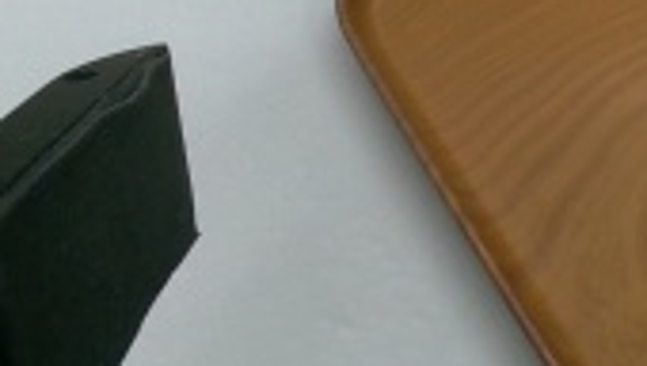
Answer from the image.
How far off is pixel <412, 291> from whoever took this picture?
About 21.2 centimeters.

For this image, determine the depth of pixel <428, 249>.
21.5 centimeters or so.

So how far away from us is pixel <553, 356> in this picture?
Approximately 18.6 centimeters.

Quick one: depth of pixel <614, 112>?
Close to 21.4 centimeters.

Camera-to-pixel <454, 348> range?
Around 20.4 centimeters.

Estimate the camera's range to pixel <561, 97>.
Around 21.9 centimeters.

